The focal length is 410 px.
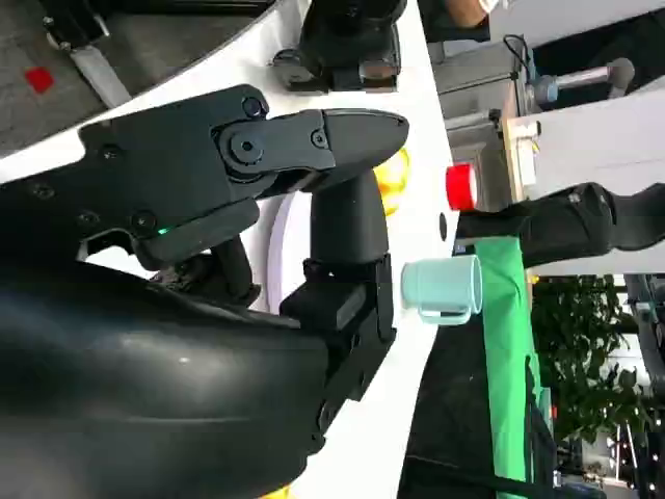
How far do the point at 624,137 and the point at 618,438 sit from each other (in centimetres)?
343.7

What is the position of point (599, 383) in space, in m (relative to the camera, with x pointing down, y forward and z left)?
(1.203, 3.726, -2.460)

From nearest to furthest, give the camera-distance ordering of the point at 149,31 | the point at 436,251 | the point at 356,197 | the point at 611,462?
the point at 356,197 → the point at 436,251 → the point at 149,31 → the point at 611,462

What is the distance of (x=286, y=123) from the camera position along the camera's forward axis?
0.08m

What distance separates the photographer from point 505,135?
1742mm

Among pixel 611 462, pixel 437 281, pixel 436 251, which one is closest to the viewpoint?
pixel 437 281

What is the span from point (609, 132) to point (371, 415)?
1941 mm

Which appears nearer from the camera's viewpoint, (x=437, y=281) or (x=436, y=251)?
(x=437, y=281)

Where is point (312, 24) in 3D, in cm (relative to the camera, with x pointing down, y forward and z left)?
(-16.7, 29.5, 1.5)

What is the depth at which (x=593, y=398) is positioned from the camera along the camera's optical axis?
12.088 ft

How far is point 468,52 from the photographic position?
7.069 ft

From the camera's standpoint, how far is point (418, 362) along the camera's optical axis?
23.51 inches

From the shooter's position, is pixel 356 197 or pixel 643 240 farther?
pixel 643 240

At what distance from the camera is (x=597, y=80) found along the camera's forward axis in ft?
6.41

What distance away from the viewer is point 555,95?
199.4 centimetres

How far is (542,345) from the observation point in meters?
3.90

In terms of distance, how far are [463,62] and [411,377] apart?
6.704 ft

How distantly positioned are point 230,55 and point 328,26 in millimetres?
78

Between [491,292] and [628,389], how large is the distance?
3715mm

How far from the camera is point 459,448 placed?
32.51 inches

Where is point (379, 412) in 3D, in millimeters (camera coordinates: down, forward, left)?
(181, 462, -53)

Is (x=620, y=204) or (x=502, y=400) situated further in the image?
(x=620, y=204)

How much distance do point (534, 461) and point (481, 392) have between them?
1.039ft
